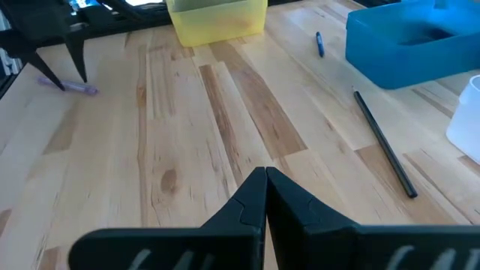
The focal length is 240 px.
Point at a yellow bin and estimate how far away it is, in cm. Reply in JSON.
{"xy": [217, 18], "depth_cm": 44.0}
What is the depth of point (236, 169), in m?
0.254
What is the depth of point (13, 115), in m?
0.349
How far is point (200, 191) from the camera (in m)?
0.239
